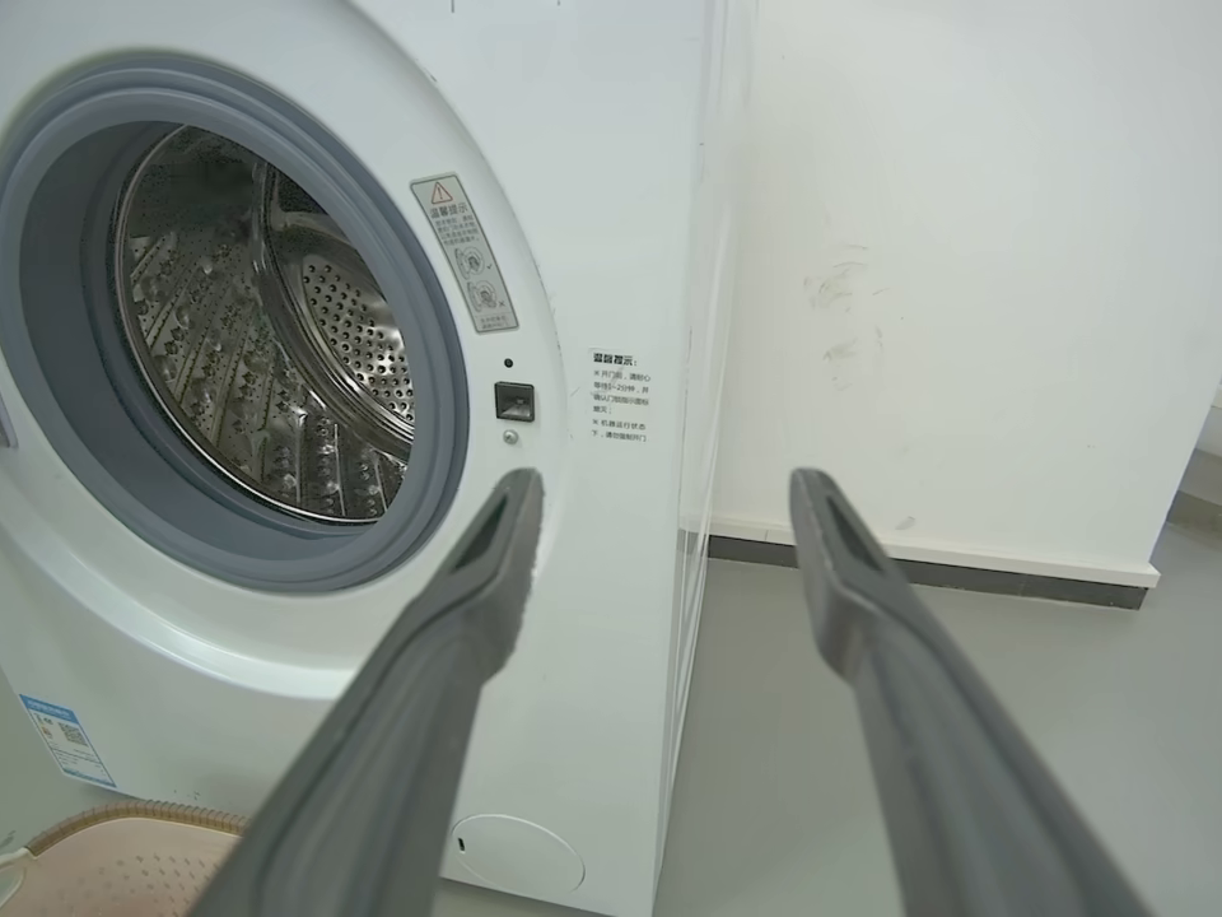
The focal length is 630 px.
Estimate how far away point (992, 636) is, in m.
0.913
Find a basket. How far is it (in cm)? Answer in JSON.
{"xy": [125, 861], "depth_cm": 46.8}
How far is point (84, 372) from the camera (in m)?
0.453
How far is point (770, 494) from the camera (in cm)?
100.9
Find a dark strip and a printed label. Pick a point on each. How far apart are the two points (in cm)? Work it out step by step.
Dark strip: at (730, 549), depth ≈ 106.7 cm
Printed label: at (441, 195), depth ≈ 31.8 cm
Difference across the image ≈ 37.9 cm
Depth difference = 106.7 - 31.8 = 74.9 cm
Total distance = √(difference across the image² + depth difference²) = √(37.9² + 74.9²) = 83.9 cm
